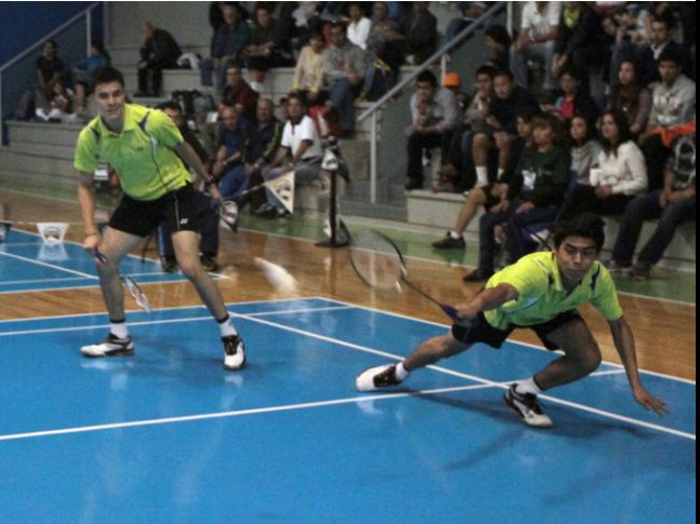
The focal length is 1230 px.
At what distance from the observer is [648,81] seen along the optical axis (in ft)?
43.2

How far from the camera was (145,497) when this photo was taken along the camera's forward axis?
5329 millimetres

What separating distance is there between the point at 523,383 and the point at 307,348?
232cm

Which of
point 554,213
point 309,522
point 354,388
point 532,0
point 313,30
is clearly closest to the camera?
point 309,522

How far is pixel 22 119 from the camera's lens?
88.6ft

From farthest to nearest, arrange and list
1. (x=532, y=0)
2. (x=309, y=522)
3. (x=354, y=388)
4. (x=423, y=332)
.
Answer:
(x=532, y=0), (x=423, y=332), (x=354, y=388), (x=309, y=522)

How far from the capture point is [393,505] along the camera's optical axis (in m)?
5.30

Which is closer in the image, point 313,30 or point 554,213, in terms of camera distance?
point 554,213

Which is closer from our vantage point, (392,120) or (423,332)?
(423,332)

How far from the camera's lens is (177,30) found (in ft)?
83.7

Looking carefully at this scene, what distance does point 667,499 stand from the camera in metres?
5.48

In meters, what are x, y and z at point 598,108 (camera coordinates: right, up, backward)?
(2.69, 1.66, -13.34)

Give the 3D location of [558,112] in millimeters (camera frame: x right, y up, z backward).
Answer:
(2297, 1643, -13570)

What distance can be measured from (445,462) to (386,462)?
0.93ft

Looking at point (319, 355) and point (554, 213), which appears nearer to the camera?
point (319, 355)

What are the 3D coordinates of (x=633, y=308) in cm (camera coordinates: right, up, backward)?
(242, -40, -1055)

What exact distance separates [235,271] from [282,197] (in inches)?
97.6

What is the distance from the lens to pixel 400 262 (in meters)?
6.63

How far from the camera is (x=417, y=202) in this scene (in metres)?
15.9

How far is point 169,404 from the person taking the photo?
23.2 feet

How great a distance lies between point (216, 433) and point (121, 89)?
7.91ft

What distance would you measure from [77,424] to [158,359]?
1819 millimetres

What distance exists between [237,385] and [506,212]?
17.4ft
